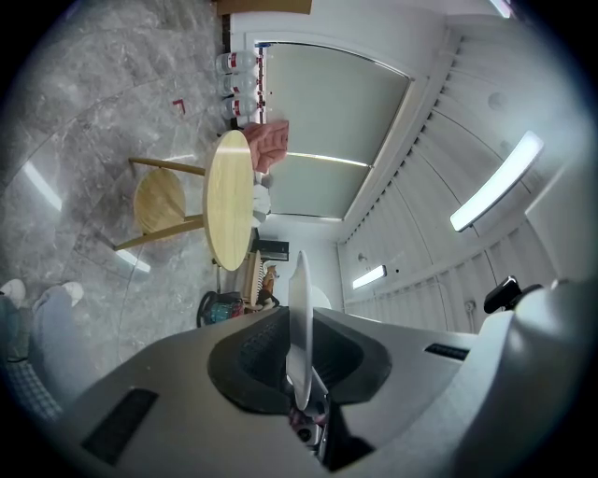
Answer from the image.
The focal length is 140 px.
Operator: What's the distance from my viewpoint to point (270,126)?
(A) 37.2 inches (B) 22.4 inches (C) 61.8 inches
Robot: C
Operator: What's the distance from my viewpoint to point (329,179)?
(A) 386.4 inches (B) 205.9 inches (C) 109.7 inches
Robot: C
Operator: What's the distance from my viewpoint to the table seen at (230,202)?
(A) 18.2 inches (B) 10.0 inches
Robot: A
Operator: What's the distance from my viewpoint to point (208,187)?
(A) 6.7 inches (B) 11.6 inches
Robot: B
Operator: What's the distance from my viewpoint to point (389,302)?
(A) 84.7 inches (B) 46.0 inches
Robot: A
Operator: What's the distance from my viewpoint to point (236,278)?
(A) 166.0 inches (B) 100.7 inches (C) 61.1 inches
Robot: B
